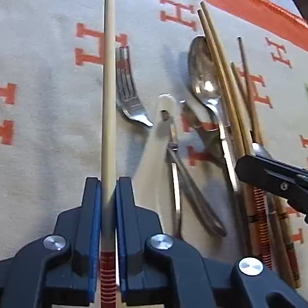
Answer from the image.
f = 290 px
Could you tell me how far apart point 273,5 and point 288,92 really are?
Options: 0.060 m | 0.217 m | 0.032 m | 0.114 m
0.217 m

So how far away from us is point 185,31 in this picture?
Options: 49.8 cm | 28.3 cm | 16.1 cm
28.3 cm

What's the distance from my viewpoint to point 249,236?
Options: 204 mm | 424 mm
204 mm

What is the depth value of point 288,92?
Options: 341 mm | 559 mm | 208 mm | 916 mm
341 mm

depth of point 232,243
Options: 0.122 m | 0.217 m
0.217 m

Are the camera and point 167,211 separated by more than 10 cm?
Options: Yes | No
Yes

